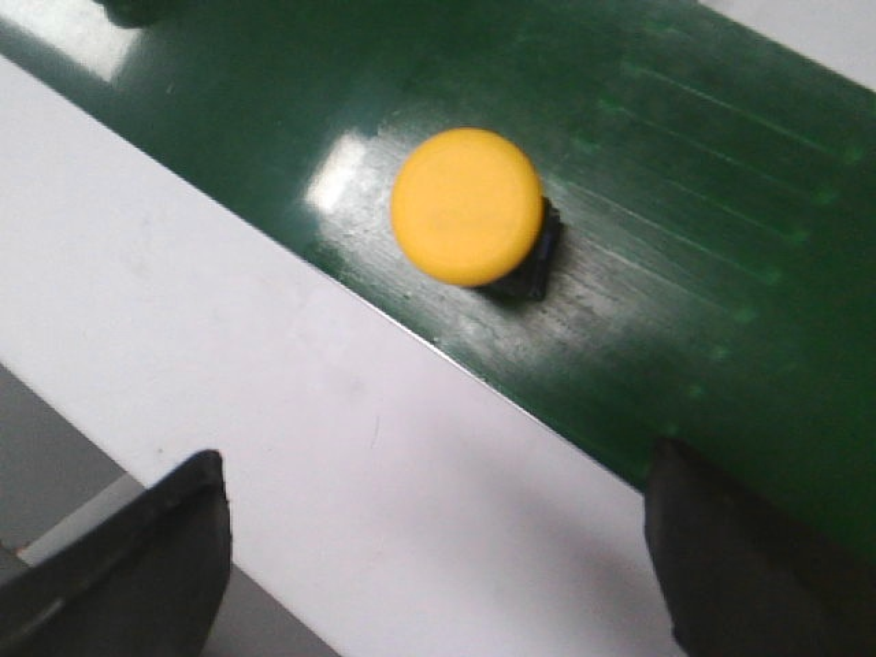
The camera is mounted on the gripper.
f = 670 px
lateral move to align with the yellow button (centimeters): right by 0.4
approach-axis distance from fingertips to the yellow button (centimeters): 6.0
the yellow button vertical misalignment, end effector frame (centimeters): up by 3.7
